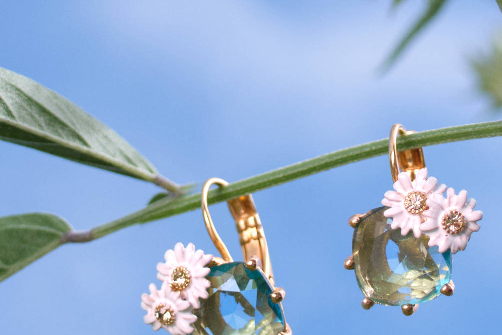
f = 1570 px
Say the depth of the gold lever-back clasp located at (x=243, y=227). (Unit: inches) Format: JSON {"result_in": 8.9}
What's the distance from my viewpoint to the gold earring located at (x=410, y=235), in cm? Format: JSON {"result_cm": 20.7}
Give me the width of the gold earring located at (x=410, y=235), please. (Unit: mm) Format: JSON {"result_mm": 15}
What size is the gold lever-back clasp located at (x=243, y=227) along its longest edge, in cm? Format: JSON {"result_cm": 1.8}
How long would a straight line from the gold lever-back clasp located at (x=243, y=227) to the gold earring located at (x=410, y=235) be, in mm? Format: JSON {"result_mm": 29}
